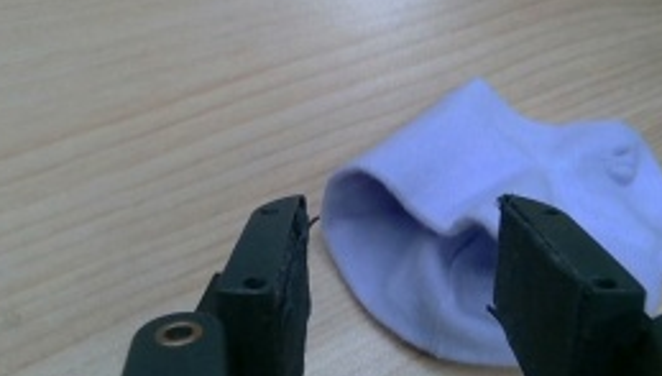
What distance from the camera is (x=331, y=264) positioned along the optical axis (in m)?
0.171

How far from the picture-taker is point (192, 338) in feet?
0.223

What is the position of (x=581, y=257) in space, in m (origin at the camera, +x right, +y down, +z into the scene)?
(0.035, 0.010, 0.077)

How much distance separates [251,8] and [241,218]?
105 mm

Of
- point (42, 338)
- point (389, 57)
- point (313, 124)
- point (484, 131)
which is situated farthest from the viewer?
point (389, 57)

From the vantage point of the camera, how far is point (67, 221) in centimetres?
17.7

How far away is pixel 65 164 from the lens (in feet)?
0.621

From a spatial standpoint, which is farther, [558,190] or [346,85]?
[346,85]

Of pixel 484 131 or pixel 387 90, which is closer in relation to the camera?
pixel 484 131

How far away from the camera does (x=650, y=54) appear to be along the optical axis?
23.3cm

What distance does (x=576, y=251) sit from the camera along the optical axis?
0.079 m

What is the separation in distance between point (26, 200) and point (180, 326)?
136 millimetres

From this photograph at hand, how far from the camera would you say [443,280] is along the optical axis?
15.8cm

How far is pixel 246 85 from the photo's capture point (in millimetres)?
214

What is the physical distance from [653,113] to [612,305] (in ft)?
0.576

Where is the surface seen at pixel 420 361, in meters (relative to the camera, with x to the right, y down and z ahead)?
(0.025, 0.049, 0.154)

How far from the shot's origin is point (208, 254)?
0.171m

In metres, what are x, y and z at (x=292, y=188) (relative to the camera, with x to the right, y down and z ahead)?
(-0.013, 0.000, 0.187)

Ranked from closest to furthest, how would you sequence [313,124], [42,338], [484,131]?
[42,338] < [484,131] < [313,124]

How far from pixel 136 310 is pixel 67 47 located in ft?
0.393

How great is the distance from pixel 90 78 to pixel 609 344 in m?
0.201

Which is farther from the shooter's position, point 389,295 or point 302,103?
point 302,103

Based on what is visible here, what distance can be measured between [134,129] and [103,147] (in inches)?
0.48
